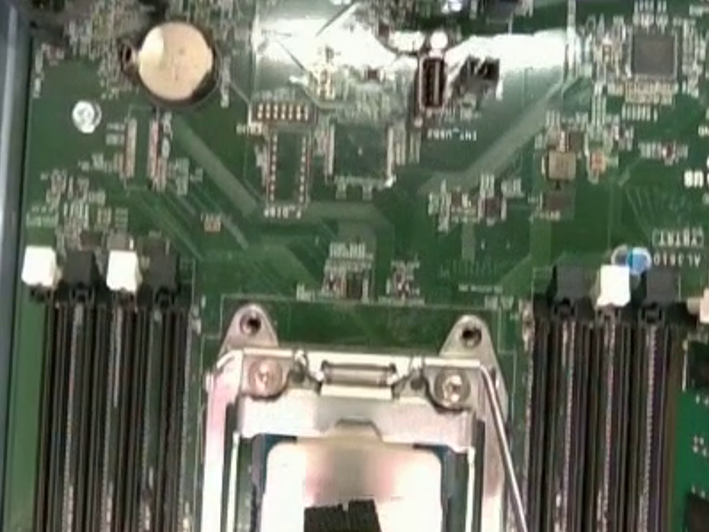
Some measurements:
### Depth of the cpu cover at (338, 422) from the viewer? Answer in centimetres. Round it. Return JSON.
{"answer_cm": 17}

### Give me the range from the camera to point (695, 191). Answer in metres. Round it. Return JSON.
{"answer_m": 0.18}

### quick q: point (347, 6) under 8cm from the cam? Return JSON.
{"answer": false}

